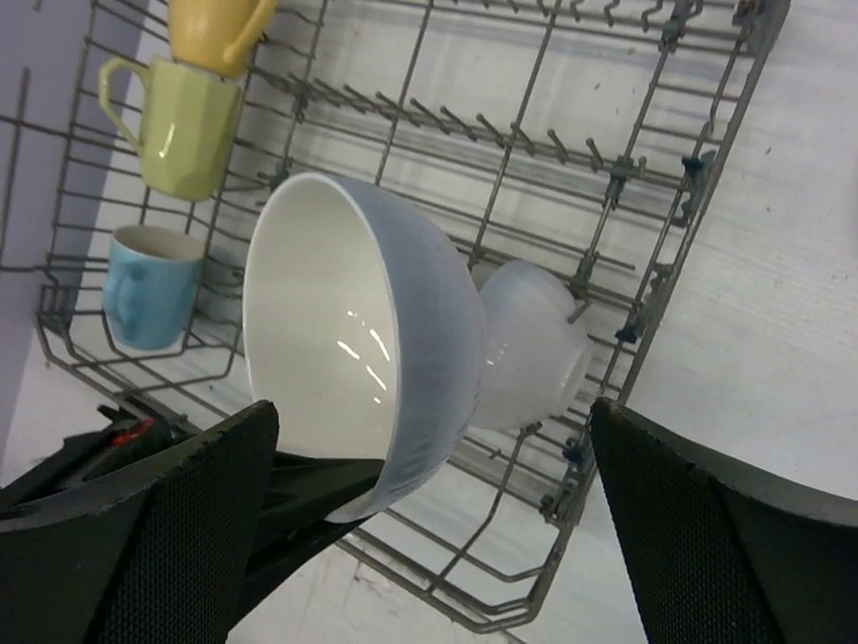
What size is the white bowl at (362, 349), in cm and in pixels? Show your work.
Real span ≈ 11.3 cm
Edge pixels: (363, 181), (363, 517)
Span in the image = 517 - 181 = 336 px
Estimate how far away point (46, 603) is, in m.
0.059
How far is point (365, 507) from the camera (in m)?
0.165
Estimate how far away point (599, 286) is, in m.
0.398
